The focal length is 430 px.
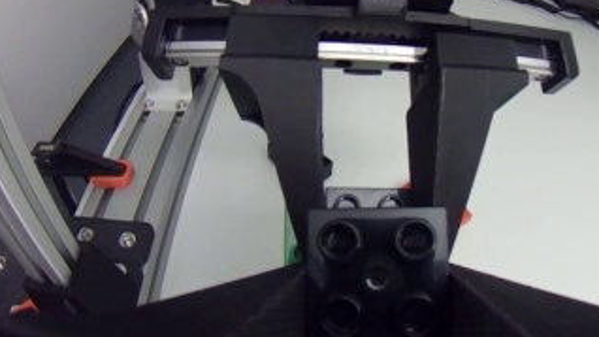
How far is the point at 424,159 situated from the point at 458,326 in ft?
0.231

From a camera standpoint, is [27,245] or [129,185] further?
[129,185]

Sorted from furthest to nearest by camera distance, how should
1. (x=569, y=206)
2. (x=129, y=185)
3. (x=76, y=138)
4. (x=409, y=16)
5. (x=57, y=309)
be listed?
1. (x=76, y=138)
2. (x=569, y=206)
3. (x=129, y=185)
4. (x=57, y=309)
5. (x=409, y=16)

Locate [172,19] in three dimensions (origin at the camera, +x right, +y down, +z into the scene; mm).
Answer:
(-47, -52, 142)

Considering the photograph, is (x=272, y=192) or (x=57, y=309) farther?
(x=272, y=192)

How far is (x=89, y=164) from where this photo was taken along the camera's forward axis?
355 millimetres

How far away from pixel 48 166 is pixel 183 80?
6.82 inches

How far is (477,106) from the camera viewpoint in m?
0.121

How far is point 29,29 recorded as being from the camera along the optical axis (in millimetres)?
1333

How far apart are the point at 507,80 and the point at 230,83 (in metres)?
0.087

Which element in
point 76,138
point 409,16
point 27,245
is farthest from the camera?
point 76,138

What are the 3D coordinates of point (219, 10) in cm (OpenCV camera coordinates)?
(-2.9, -5.4, 14.0)

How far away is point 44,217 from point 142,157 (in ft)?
0.616

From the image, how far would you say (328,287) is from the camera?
92 mm

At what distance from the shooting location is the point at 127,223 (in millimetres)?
327

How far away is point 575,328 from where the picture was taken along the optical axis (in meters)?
0.043

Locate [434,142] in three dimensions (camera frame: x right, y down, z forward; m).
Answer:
(0.041, -0.008, 0.125)

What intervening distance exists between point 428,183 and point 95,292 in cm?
21.6

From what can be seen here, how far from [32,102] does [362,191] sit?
1699 millimetres

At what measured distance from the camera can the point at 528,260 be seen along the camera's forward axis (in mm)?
350

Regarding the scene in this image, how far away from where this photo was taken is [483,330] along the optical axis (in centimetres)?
6.2

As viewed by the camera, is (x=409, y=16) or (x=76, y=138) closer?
(x=409, y=16)

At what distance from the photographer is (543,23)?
791mm
